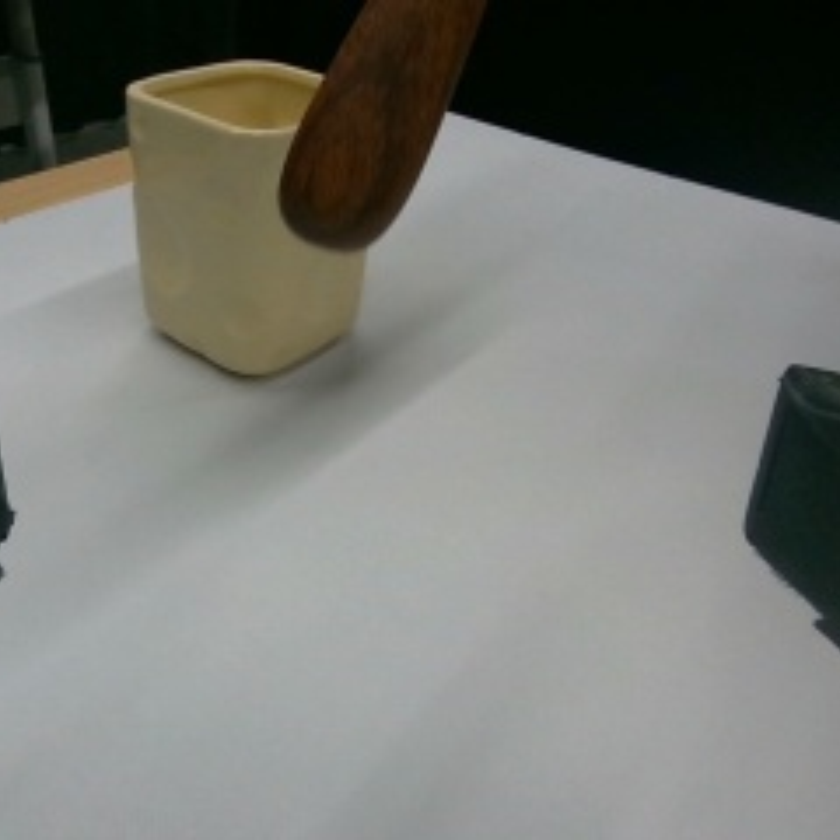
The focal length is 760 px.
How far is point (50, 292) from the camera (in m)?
0.386
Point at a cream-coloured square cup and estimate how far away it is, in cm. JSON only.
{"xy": [253, 292], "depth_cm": 30.1}
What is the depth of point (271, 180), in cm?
27.4
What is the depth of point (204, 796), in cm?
19.5
